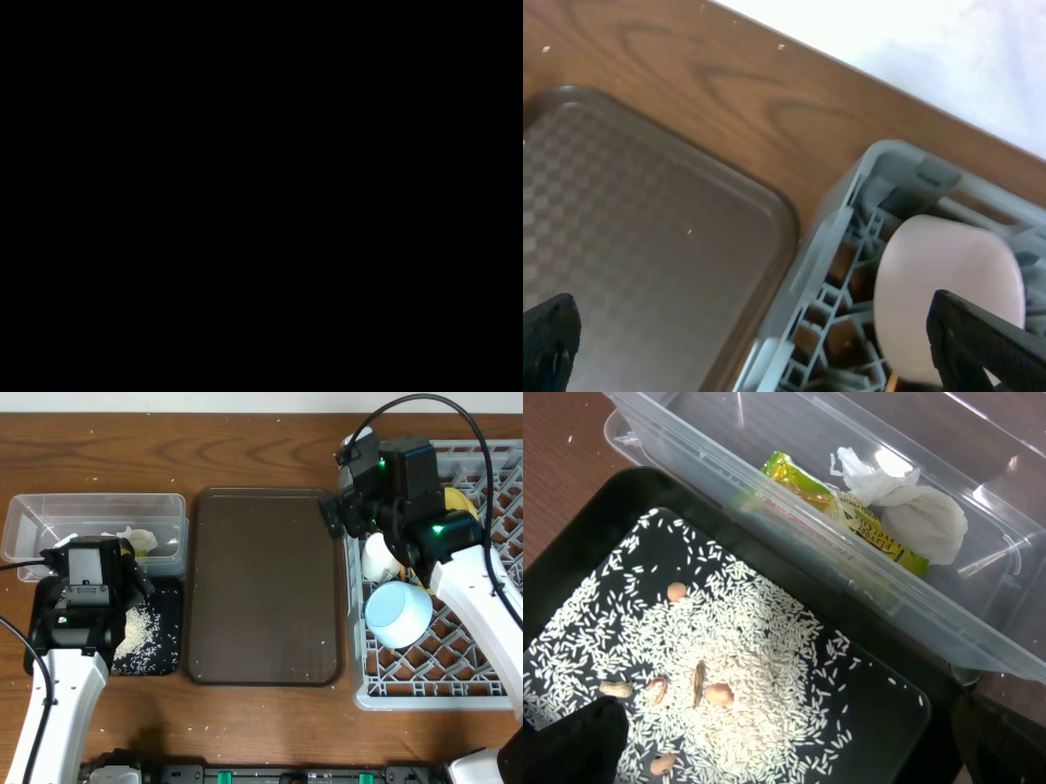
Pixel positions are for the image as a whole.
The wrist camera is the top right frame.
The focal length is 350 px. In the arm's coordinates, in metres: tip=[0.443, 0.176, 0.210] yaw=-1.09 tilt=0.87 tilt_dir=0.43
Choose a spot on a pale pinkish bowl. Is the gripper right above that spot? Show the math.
Pale pinkish bowl: pixel (951, 277)
Where the gripper would land: (728, 348)
Gap right in the image ≈ 0.132 m
Gap up in the image ≈ 0.038 m
Image right, in the arm's axes = (cos(yaw), sin(yaw)) = (cos(-1.09), sin(-1.09)) = (0.462, -0.887)
Image up, in the arm's axes = (-sin(yaw), cos(yaw)) = (0.887, 0.462)
Move = gap right × image right + gap up × image up = 0.132 × (0.462, -0.887) + 0.038 × (0.887, 0.462) = (0.095, -0.100) m
New position = tip + move = (0.443, 0.176) + (0.095, -0.100) = (0.538, 0.076) m
Length of the move = √(0.095² + (-0.100)²) = 0.138 m
Lined up (within 0.02 m)? 0.138 ≥ 0.02, so no
